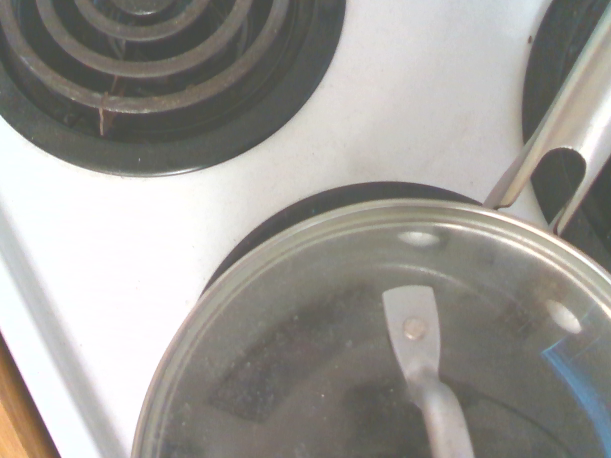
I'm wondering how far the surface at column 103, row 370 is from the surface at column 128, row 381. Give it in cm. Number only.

1.2

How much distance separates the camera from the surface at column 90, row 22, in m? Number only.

0.286

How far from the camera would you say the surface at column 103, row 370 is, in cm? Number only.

27.2

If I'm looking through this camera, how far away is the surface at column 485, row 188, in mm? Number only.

287

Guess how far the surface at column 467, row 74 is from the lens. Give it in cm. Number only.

29.6

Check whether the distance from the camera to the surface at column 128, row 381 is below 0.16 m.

No.

